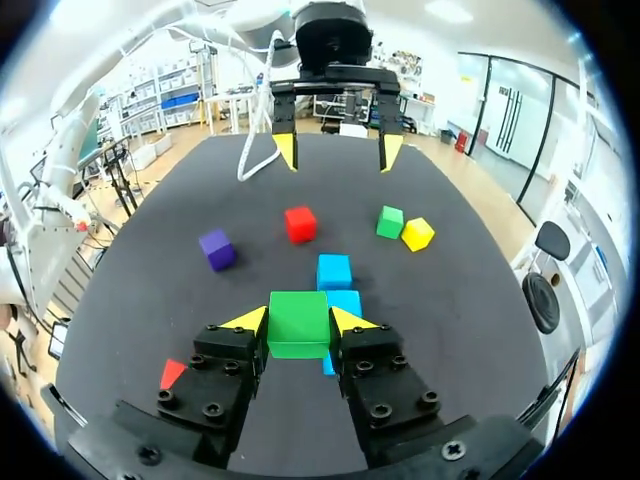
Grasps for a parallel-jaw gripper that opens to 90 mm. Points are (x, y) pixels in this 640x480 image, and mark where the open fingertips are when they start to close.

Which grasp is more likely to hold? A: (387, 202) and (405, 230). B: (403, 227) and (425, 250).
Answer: B

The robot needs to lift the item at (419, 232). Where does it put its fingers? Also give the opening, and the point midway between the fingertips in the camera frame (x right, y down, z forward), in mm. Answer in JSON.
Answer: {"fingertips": [[404, 221], [427, 258]], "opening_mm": 74, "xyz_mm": [150, 8, 265]}

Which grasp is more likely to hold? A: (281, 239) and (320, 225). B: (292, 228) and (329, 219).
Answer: A

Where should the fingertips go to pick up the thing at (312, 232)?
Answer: [[279, 234], [318, 225]]

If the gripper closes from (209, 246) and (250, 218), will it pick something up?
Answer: No

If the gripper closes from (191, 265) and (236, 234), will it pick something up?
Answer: Yes

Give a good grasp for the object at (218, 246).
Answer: [[199, 265], [237, 244]]

